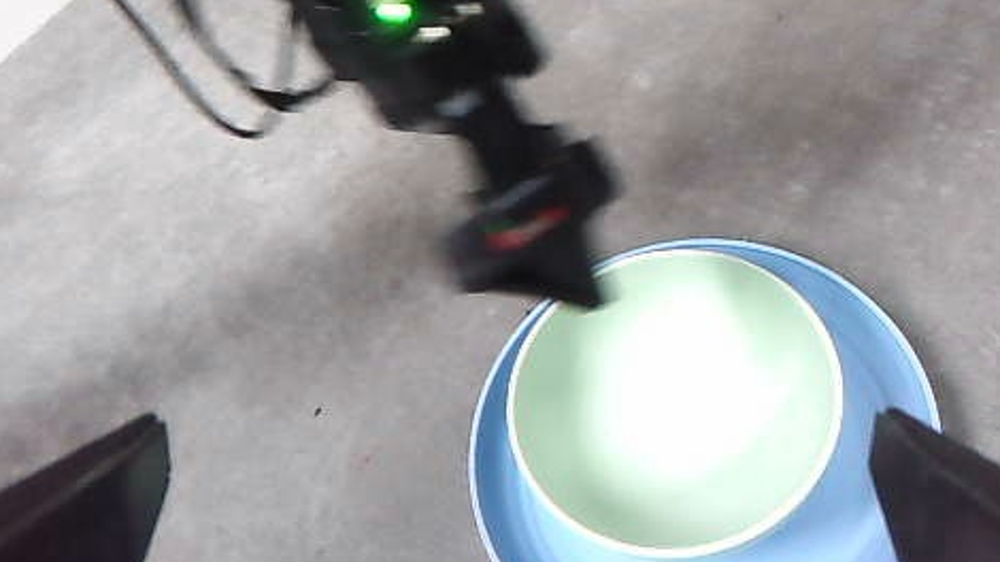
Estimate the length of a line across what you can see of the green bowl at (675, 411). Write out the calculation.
Real size ≈ 14.1 cm
Edges: (547, 503), (810, 306)
Size in the image = sqrt((810 - 547)^2 + (503 - 306)^2) = 329 px
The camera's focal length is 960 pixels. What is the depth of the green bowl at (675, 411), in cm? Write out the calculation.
Depth = focal length * real size / size in the image = 960 * 14.1 / 329 = 41.1 cm
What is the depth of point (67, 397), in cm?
56.3
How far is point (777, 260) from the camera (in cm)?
46.0
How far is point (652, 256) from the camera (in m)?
0.465
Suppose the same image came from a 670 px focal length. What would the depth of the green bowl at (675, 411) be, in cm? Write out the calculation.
Depth = focal length * real size / size in the image = 670 * 14.1 / 329 = 28.7 cm
